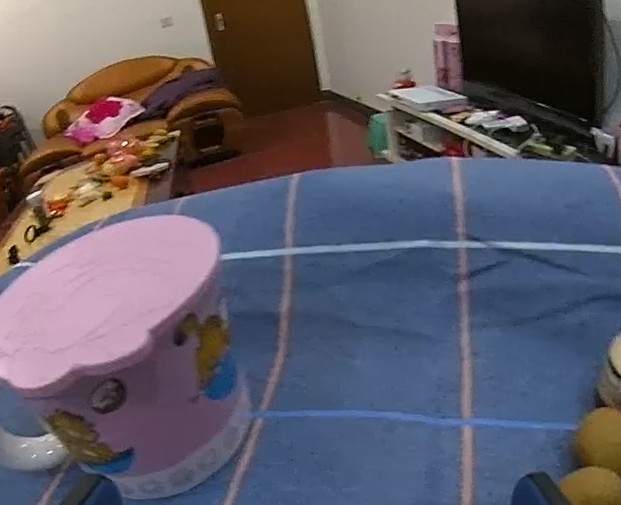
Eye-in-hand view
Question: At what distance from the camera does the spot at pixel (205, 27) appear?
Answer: 3.68 m.

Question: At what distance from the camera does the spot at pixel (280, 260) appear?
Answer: 0.25 m.

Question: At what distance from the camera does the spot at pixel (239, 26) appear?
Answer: 3.77 m.

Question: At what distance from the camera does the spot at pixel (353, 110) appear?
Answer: 3.84 m.

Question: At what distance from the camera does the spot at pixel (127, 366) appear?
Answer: 0.13 m.

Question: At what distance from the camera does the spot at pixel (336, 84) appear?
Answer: 4.04 m.

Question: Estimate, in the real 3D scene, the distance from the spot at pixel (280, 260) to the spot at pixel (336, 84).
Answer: 4.08 m.

